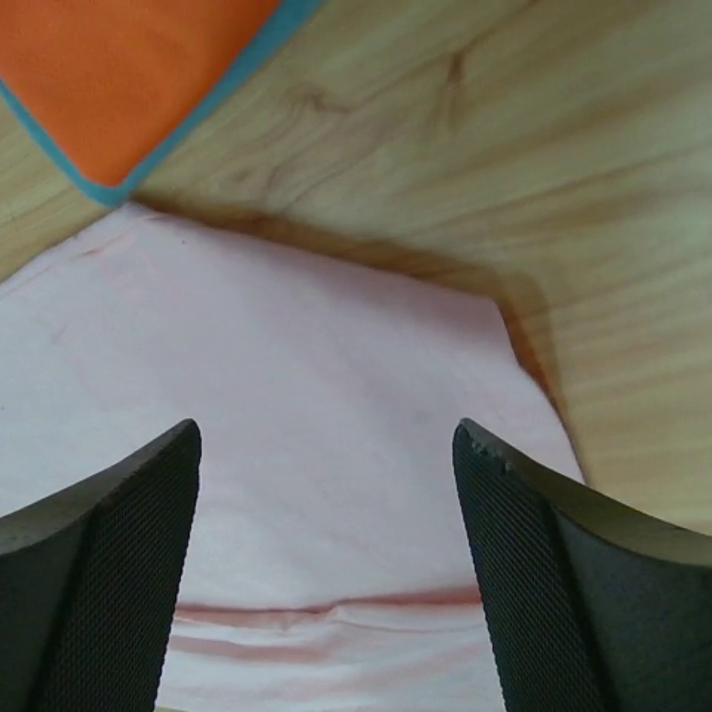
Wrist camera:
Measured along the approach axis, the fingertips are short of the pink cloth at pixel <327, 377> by 2 inches.
